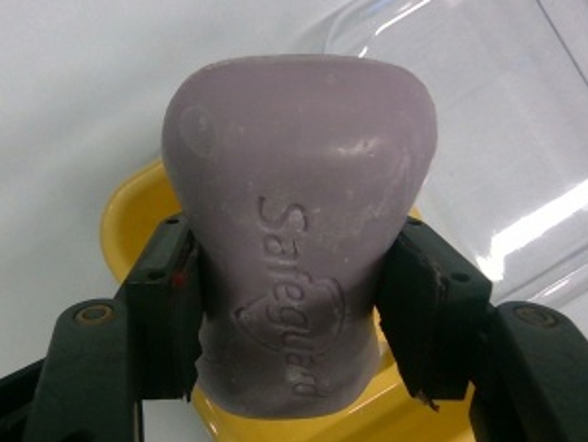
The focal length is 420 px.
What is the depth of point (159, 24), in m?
0.166
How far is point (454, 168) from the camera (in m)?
0.166
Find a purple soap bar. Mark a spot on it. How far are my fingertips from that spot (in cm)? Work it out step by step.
Where the fingertips would meet: at (286, 259), depth ≈ 11.4 cm
Purple soap bar: at (299, 132), depth ≈ 7.0 cm
Ahead = object depth − fingertip depth = 7.0 − 11.4 = -4.4 cm
Right of the fingertips ≈ -0.1 cm
Down from the fingertips ≈ -2.4 cm
Distance = √(ahead² + right² + down²) = √((-4.4)² + (-0.1)² + (-2.4)²) = 5.0 cm
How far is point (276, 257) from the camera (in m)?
0.079
